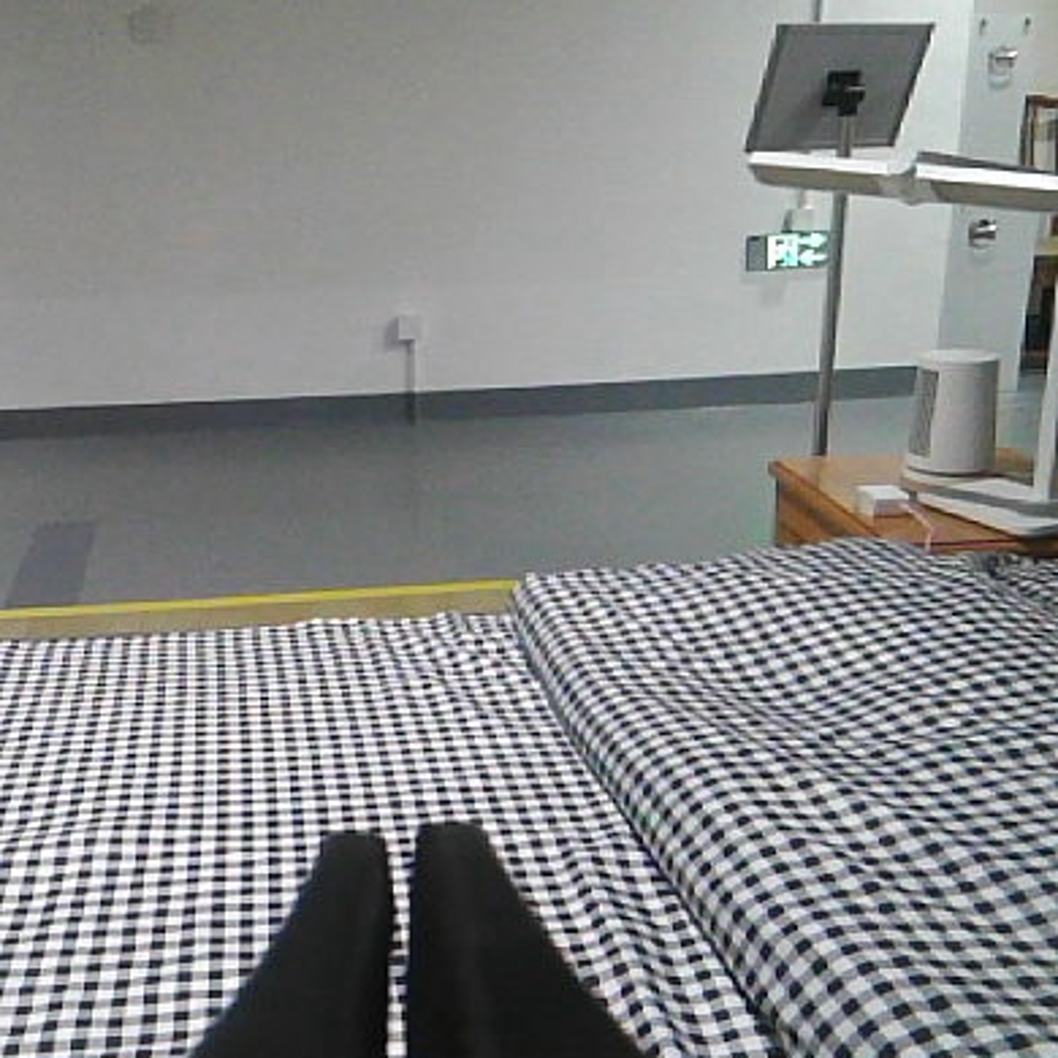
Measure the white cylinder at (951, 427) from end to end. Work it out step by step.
True size ~ 17.8 cm
Edges: (949, 473), (955, 351)
Apparent size = sqrt((955 - 949)**2 + (473 - 351)**2) = 122 px
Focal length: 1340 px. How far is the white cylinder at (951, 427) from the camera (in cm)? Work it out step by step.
Depth = focal length * true size / apparent size = 1340 * 17.8 / 122 = 195.5 cm
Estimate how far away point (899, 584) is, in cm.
134.0
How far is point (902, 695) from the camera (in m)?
1.126
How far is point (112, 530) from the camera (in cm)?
362.7
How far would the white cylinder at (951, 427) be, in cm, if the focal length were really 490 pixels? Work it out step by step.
Depth = focal length * true size / apparent size = 490 * 17.8 / 122 = 71.5 cm
